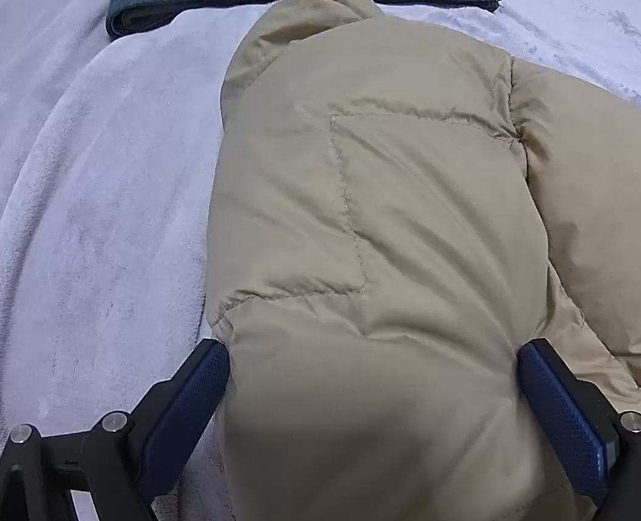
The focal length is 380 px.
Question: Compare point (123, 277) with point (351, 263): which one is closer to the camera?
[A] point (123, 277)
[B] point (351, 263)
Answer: [B]

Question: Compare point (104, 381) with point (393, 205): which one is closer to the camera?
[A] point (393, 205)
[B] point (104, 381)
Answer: [A]

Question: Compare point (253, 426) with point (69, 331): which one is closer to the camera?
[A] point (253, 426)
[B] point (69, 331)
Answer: [A]

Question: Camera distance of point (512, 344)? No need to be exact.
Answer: 4 inches

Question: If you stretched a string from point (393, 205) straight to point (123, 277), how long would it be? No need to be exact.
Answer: 6 inches

